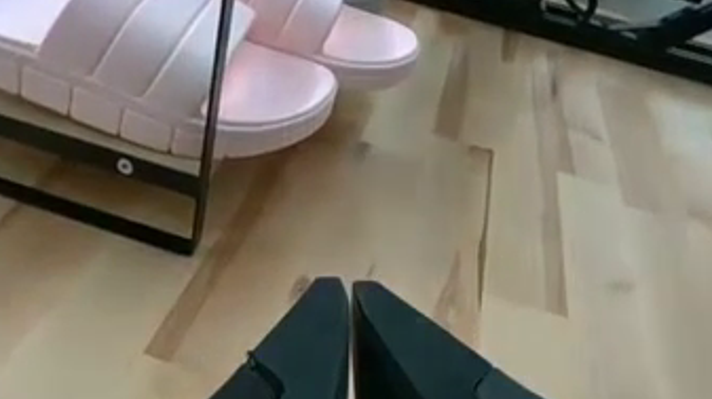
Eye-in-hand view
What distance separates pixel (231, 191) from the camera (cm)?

32.1 cm

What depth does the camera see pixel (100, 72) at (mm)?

273 mm

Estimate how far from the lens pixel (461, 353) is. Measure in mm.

79 mm

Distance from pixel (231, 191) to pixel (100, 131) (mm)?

66 mm

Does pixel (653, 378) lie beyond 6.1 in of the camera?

yes

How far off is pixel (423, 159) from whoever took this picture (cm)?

37.7 cm

